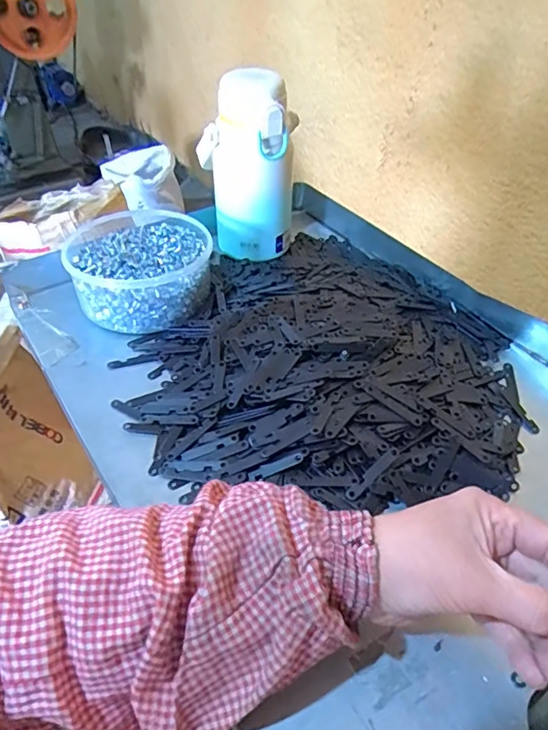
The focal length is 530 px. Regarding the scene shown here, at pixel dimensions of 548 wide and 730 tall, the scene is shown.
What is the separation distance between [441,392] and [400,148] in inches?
50.04

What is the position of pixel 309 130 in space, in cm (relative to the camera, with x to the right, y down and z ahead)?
(12.5, -82.8, 187.8)

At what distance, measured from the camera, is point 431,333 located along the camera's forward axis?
52.7cm

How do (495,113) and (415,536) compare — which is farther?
(495,113)

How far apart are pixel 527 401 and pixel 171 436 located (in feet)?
1.023

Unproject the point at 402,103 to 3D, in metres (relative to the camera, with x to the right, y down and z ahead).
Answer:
(0.356, -0.728, 1.480)

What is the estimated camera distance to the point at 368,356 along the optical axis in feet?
1.535

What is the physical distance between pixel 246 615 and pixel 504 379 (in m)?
0.336

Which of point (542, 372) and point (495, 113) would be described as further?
point (495, 113)

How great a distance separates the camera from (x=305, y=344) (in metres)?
0.469

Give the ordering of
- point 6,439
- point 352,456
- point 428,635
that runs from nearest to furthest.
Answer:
point 428,635 < point 352,456 < point 6,439

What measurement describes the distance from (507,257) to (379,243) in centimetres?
85.4

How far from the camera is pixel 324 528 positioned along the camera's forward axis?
0.287 m

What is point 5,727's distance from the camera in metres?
0.291

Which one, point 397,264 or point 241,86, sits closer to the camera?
point 241,86

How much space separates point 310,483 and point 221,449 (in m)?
0.076

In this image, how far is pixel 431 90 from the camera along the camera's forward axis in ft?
4.597

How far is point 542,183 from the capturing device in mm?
1189

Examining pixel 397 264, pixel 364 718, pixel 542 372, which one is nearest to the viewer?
pixel 364 718

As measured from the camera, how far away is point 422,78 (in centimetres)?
140.3

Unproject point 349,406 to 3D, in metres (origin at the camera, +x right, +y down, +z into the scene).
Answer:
(0.061, 0.033, 0.430)

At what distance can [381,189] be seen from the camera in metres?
1.674

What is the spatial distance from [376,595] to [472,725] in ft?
0.327
